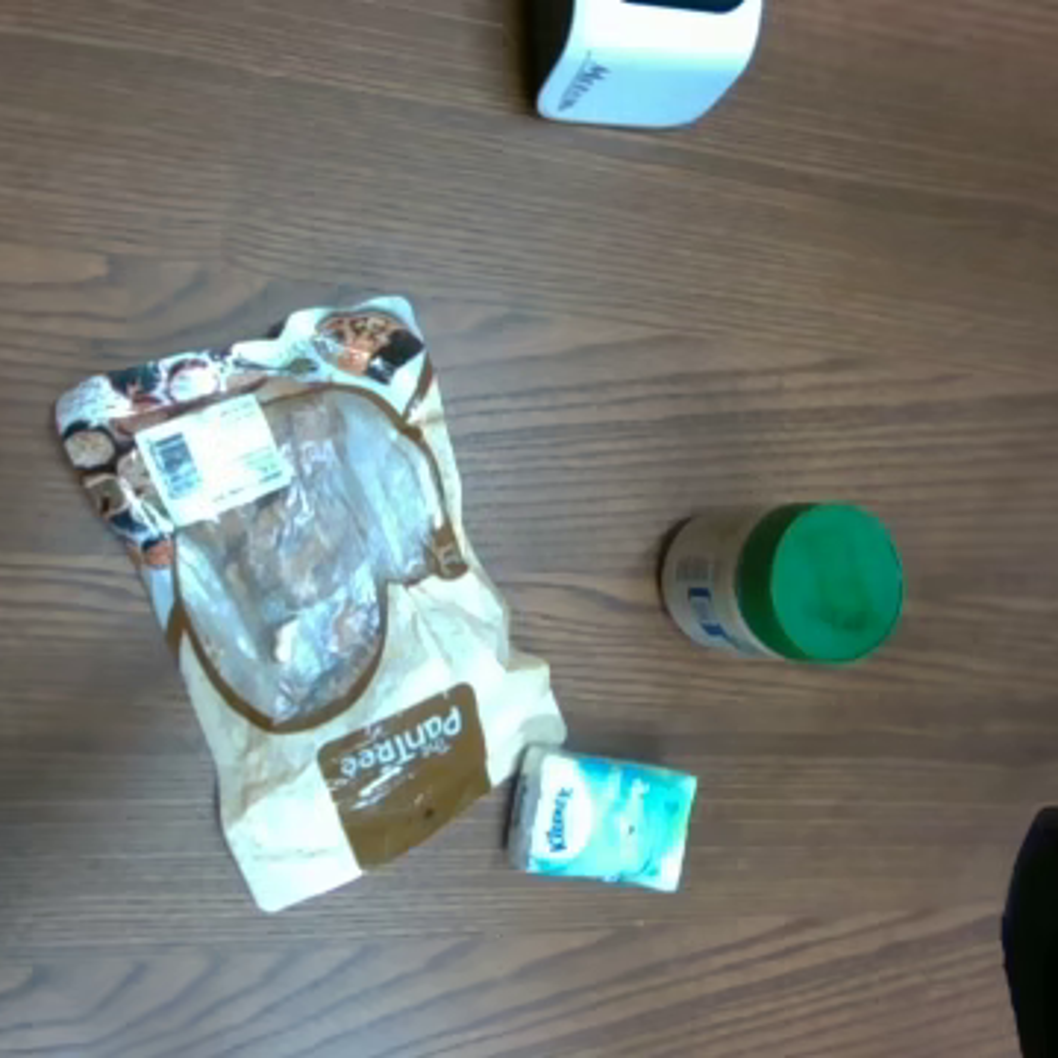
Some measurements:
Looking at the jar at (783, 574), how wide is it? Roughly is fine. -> Approx. 0.06 meters.
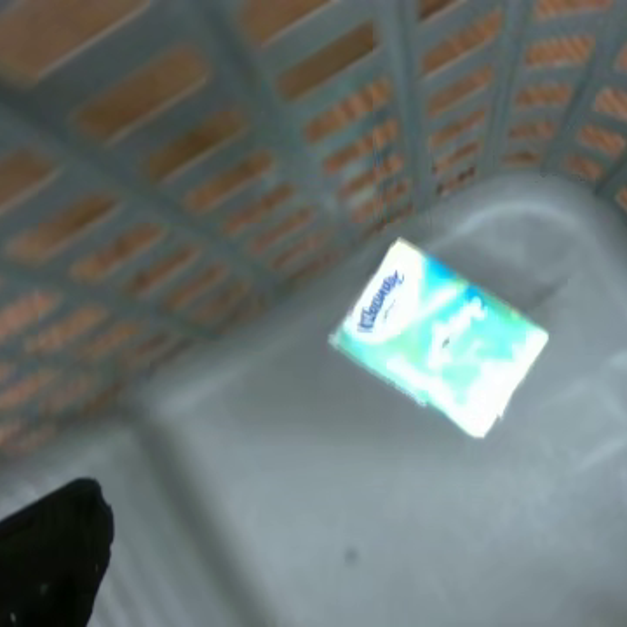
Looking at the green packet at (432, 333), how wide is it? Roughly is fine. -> Approx. 0.05 meters.
